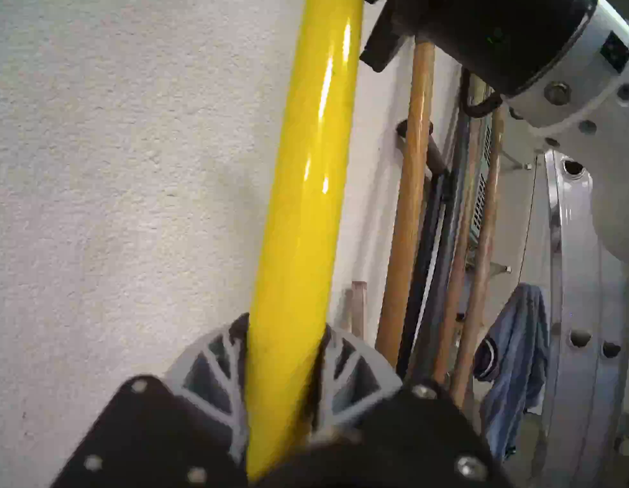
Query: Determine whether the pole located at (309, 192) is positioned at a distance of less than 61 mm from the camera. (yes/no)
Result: no
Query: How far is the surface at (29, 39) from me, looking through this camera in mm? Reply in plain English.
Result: The surface at (29, 39) lies at roughly 135 mm from the camera.
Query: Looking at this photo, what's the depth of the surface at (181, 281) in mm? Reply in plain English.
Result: The range from the camera to the surface at (181, 281) is 252 mm.
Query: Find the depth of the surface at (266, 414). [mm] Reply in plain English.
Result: The surface at (266, 414) lies at roughly 102 mm from the camera.
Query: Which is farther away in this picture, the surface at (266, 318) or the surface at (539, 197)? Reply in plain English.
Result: Comparing the surface at (539, 197) and the surface at (266, 318), the more distant object is the surface at (539, 197).
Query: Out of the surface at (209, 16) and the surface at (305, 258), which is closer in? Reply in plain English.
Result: Of the surface at (209, 16) and the surface at (305, 258), the camera is closer to the surface at (305, 258).
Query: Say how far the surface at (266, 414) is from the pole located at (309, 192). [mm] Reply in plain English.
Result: The direct distance between the surface at (266, 414) and the pole located at (309, 192) works out to 78 mm.
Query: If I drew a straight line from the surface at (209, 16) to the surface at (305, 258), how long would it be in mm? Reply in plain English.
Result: A string stretched from the surface at (209, 16) to the surface at (305, 258) would measure 244 mm.
